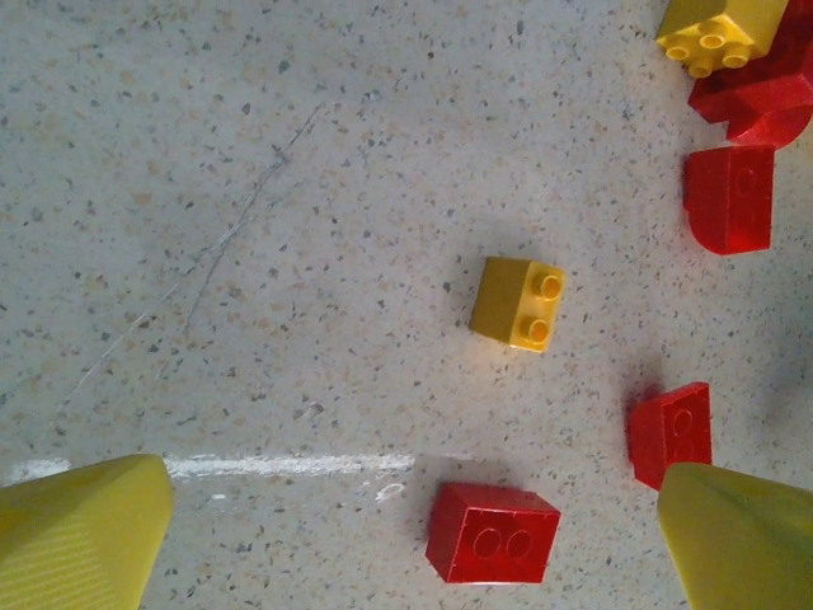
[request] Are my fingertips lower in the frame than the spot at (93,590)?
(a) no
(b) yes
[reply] (a) no
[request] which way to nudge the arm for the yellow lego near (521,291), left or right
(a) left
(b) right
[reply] (b) right
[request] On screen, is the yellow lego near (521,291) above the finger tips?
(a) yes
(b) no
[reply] (a) yes
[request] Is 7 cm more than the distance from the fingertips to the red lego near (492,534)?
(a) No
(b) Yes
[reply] (a) No
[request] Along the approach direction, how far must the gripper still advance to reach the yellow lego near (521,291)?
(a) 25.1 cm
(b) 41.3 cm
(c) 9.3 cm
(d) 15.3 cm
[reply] (c) 9.3 cm
